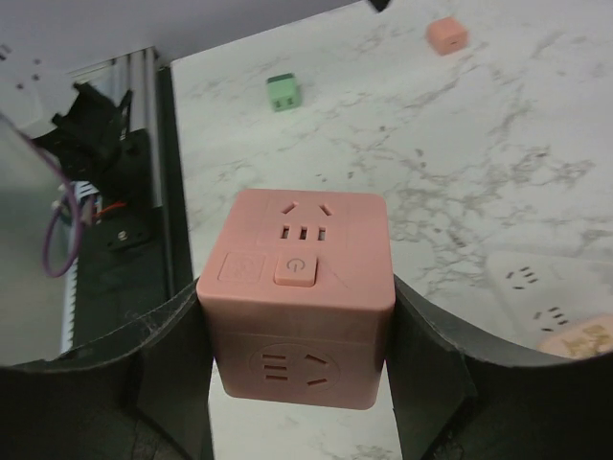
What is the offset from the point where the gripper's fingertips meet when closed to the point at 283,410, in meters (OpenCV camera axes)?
(-0.018, 0.152, 0.209)

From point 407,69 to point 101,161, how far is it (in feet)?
1.412

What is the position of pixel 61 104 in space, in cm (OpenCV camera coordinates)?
(-24.8, -12.8, 37.7)

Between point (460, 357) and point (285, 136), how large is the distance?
48.0cm

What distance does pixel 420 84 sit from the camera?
1.727 feet

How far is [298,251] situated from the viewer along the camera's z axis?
0.121 meters

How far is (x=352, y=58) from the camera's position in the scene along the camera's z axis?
576 mm

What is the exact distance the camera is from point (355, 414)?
0.346m

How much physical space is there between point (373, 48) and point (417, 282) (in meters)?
0.385

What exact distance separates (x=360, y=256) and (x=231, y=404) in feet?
1.022

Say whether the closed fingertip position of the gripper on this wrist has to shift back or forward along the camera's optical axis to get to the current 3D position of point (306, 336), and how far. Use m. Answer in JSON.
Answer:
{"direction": "back", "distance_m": 0.034}

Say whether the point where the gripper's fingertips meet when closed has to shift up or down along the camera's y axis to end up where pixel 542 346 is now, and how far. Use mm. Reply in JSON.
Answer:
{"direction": "down", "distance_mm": 64}

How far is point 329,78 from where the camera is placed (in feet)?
1.849

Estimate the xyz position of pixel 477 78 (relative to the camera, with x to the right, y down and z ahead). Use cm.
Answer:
(23.9, -21.2, 51.5)

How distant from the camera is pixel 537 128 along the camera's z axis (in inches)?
18.10

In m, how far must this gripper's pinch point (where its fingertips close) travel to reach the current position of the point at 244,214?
0.035

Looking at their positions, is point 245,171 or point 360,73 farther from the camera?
point 360,73

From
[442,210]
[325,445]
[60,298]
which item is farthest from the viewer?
[60,298]

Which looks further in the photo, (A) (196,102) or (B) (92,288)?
(A) (196,102)

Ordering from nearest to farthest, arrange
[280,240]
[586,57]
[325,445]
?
[280,240], [325,445], [586,57]

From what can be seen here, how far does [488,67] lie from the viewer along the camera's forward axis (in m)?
0.521

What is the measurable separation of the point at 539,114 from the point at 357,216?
0.457m

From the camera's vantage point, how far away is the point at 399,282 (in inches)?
5.22

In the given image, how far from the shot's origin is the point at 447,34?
52.9 centimetres

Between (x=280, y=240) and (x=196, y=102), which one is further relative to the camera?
(x=196, y=102)

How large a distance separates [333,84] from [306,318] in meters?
0.509

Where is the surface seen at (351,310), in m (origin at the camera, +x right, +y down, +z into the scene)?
(0.013, 0.022, 0.105)
